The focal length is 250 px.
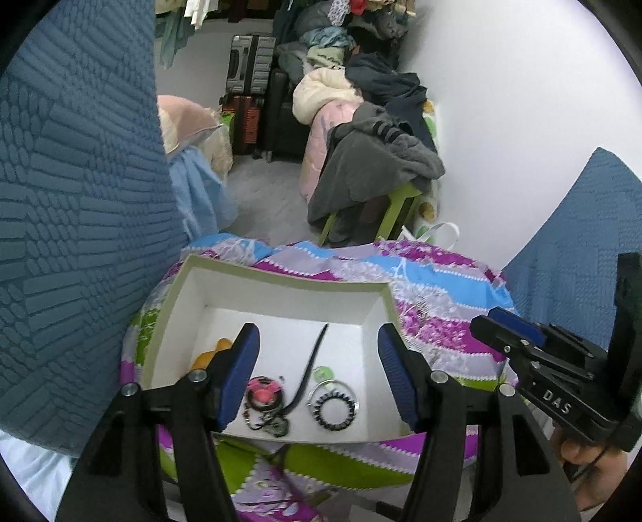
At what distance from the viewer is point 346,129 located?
78.3cm

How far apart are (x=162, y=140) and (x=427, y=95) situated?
117.2cm

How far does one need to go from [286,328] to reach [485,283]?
0.422 m

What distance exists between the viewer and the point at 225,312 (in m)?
0.328

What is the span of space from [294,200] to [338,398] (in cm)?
111.2

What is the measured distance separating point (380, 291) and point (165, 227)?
289mm

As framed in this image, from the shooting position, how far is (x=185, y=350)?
255mm

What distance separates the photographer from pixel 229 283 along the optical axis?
28.1cm

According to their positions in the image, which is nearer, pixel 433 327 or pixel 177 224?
pixel 177 224

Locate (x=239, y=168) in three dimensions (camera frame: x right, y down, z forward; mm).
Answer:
(-478, -585, 1370)

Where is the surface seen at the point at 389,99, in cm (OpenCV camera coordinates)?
(29.8, -68.9, 83.1)

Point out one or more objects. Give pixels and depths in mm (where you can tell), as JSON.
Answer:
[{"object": "floor", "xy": [264, 200], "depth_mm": 1211}, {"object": "green stool", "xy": [397, 209], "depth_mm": 764}, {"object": "grey garment", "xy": [372, 172], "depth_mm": 705}, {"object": "white wall", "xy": [521, 120]}]

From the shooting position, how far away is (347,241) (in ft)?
3.577

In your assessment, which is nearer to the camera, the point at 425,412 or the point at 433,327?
the point at 425,412

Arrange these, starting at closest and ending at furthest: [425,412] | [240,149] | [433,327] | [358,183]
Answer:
[425,412] → [433,327] → [358,183] → [240,149]

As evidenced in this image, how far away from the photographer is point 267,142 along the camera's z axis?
138.0 cm

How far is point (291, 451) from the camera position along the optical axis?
222mm

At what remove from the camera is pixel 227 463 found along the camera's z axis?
15.5cm
